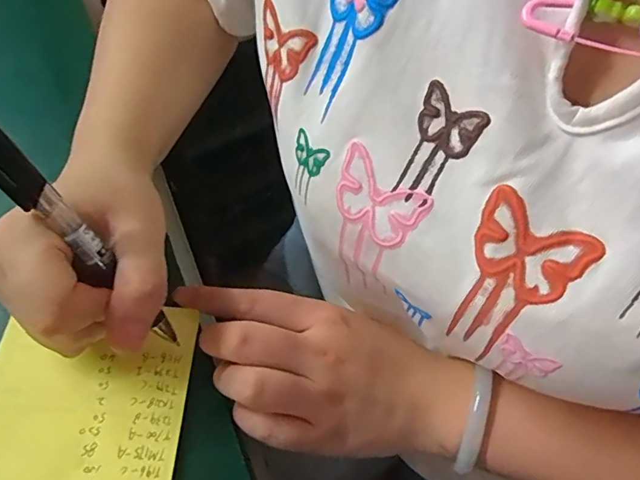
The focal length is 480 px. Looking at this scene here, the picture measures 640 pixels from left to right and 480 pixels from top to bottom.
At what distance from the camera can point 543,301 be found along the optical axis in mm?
172

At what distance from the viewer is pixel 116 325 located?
0.674 feet

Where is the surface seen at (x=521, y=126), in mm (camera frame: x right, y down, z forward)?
(68, -38, 164)

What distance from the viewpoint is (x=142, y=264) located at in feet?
0.694

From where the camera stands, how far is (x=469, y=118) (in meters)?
0.175

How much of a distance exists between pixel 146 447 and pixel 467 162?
0.620 feet

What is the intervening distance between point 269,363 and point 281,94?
0.416 ft

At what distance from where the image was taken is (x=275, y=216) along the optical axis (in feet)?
2.639

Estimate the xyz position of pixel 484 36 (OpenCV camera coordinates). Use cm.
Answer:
(5.6, -6.9, 16.4)

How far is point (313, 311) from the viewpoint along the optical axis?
25.8 centimetres

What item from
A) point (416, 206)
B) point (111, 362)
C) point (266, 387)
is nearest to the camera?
point (416, 206)

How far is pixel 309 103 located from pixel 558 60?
0.338 feet

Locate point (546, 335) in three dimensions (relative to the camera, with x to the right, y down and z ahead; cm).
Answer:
(8.2, 3.5, 17.6)

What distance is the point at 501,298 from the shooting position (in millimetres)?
181

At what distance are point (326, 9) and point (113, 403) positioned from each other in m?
0.206

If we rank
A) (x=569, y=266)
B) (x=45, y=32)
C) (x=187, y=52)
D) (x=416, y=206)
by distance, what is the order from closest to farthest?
(x=569, y=266) < (x=416, y=206) < (x=187, y=52) < (x=45, y=32)

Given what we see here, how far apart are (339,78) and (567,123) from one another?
91 millimetres

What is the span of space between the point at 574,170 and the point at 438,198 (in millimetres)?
48

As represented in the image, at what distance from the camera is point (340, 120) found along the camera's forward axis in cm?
20.8

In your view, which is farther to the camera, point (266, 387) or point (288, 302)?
point (288, 302)

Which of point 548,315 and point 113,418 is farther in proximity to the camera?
point 113,418

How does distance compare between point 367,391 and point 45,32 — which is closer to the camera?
point 367,391

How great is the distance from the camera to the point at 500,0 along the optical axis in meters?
0.158
